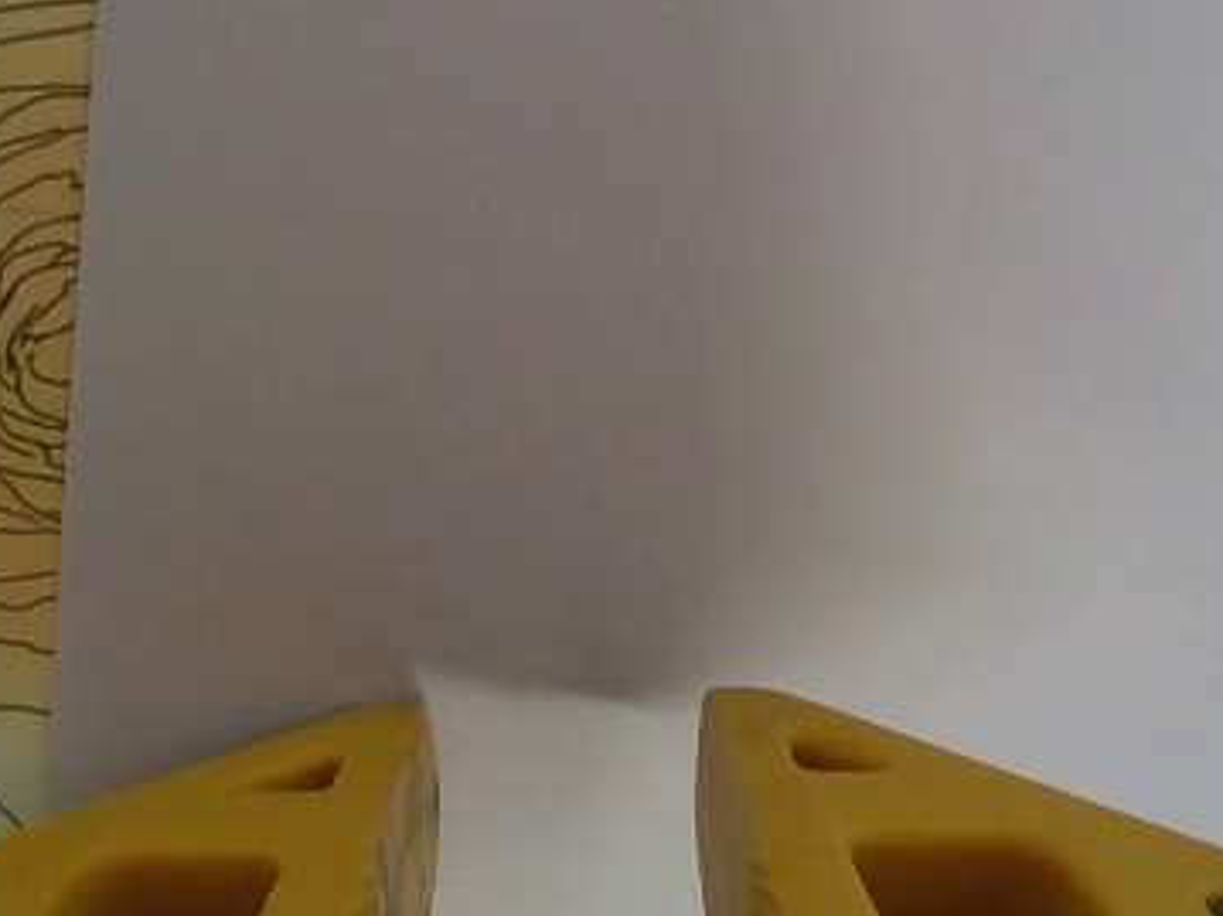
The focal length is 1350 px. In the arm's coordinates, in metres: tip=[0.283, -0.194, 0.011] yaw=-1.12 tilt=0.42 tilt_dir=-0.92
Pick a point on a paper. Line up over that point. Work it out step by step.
Paper: pixel (873, 28)
Spot straight below the gripper: (539, 726)
Offset right in the picture ~ 0.024 m
Offset up in the picture ~ 0.050 m
Picture right, in the arm's axes = (cos(yaw), sin(yaw)) = (cos(-1.12), sin(-1.12)) = (0.436, -0.900)
Picture up, in the arm's axes = (-sin(yaw), cos(yaw)) = (0.900, 0.436)
Move = offset right * picture right + offset up * picture up = 0.024 * (0.436, -0.900) + 0.050 * (0.900, 0.436) = (0.055, 0.000) m
Goal = tip + move = (0.283, -0.194) + (0.055, 0.000) = (0.338, -0.194) m
Length of the move = sqrt(0.055**2 + 0.000**2) = 0.055 m
Lined up already (within 0.02 m)? 0.055 >= 0.02, so no
